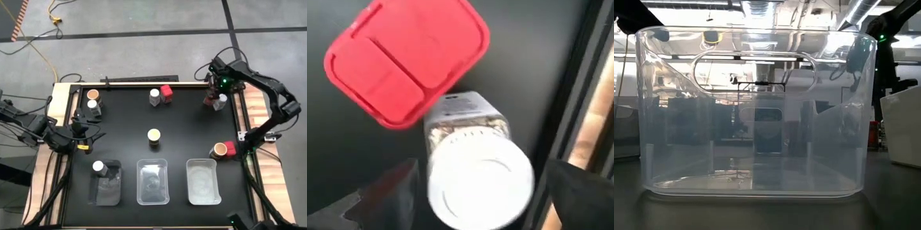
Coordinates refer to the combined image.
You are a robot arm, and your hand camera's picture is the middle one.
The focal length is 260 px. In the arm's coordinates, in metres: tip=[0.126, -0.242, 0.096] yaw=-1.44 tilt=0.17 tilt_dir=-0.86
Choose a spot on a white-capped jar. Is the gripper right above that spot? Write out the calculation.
White-capped jar: at (480, 178)
Spot straight below the gripper: (486, 169)
Gap right in the image: about -0.004 m
Gap up in the image: about 0.001 m
Image right, in the arm's axes = (cos(yaw), sin(yaw)) = (cos(-1.44), sin(-1.44)) = (0.130, -0.991)
Image up, in the arm's axes = (-sin(yaw), cos(yaw)) = (0.991, 0.130)
Move = gap right * image right + gap up * image up = -0.004 * (0.130, -0.991) + 0.001 * (0.991, 0.130) = (0.000, 0.004) m
New position = tip + move = (0.126, -0.242) + (0.000, 0.004) = (0.126, -0.238) m
Distance to move = sqrt(0.000^2 + 0.004^2) = 0.004 m
Lined up (within 0.02 m)? 0.004 < 0.02, so yes
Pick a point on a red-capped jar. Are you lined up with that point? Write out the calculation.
Red-capped jar: at (407, 52)
Spot straight below the gripper: (486, 169)
Gap right in the image: about -0.031 m
Gap up in the image: about 0.048 m
Image right, in the arm's axes = (cos(yaw), sin(yaw)) = (cos(-1.44), sin(-1.44)) = (0.130, -0.991)
Image up, in the arm's axes = (-sin(yaw), cos(yaw)) = (0.991, 0.130)
Move = gap right * image right + gap up * image up = -0.031 * (0.130, -0.991) + 0.048 * (0.991, 0.130) = (0.044, 0.037) m
New position = tip + move = (0.126, -0.242) + (0.044, 0.037) = (0.170, -0.205) m
Distance to move = sqrt(0.044^2 + 0.037^2) = 0.057 m
Lined up (within 0.02 m)? 0.057 >= 0.02, so no
